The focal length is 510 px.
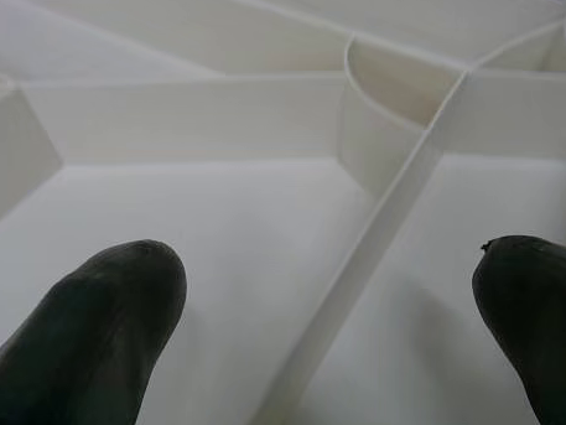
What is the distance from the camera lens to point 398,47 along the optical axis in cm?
19.1

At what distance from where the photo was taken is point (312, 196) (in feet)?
0.594

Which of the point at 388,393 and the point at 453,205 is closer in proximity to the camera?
the point at 388,393

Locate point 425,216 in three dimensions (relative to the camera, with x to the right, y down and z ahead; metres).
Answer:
(0.047, 0.001, 0.165)

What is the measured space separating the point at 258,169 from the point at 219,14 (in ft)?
0.250

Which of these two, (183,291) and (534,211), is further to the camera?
(534,211)

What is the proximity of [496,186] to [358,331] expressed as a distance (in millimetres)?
77

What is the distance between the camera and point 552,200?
16.6 centimetres

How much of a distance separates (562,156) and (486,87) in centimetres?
3.9

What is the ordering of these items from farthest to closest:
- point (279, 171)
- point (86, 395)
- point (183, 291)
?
point (279, 171) > point (183, 291) > point (86, 395)

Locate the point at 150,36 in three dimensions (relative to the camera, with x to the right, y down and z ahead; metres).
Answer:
(-0.062, -0.083, 0.240)

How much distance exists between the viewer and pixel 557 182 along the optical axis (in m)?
0.171

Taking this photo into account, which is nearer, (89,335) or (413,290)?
(89,335)

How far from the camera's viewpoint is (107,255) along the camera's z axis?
8.6cm

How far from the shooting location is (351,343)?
0.133 meters

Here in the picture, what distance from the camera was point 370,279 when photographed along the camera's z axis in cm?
14.6

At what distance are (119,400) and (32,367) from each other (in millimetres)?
14

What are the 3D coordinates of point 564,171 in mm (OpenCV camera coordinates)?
(98, -14, 174)

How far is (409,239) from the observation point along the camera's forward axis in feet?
0.516

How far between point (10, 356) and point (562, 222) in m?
0.157

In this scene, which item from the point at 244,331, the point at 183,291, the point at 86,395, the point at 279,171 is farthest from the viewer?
the point at 279,171

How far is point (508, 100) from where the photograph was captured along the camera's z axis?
16.5 cm

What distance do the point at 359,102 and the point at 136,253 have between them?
106 millimetres
